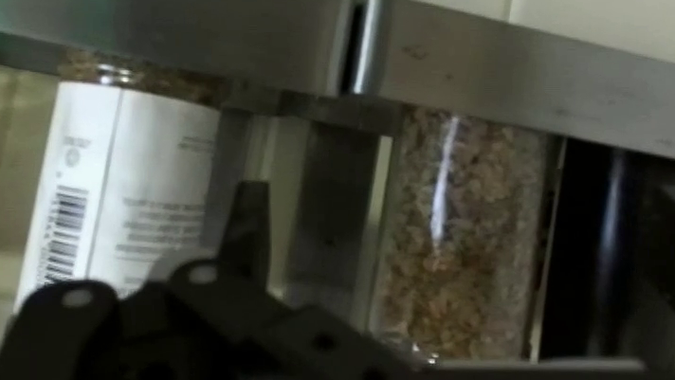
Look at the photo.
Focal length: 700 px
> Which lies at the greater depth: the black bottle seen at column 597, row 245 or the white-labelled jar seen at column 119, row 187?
The black bottle
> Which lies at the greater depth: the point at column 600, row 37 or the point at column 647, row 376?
The point at column 600, row 37
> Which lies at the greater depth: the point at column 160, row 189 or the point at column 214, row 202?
The point at column 214, row 202
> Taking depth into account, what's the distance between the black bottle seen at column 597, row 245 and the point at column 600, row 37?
Approx. 9.8 cm
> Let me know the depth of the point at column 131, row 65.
Approx. 15.8 cm
